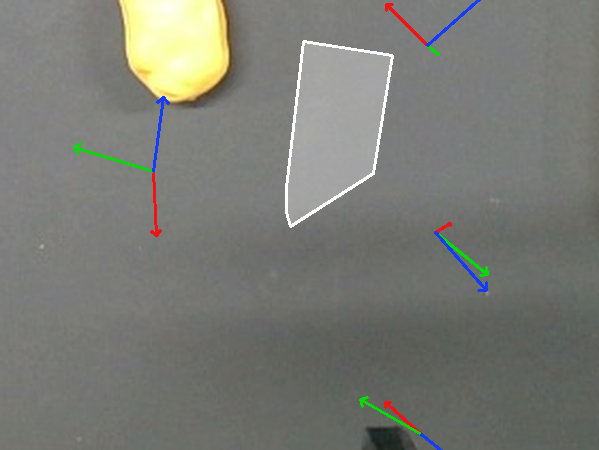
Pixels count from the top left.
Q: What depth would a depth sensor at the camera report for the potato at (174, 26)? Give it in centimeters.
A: ~48.7 cm.
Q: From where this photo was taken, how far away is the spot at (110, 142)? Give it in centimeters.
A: ~53.9 cm.
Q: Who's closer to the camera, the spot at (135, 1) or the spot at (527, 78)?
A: The spot at (135, 1).
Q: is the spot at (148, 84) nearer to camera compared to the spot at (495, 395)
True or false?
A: True.
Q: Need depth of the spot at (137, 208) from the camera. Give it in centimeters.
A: ~55.3 cm.
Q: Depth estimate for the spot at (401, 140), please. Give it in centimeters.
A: ~56.5 cm.
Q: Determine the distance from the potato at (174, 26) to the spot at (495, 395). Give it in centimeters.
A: ~34.3 cm.
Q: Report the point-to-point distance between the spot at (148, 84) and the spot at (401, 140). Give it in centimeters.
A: ~17.3 cm.
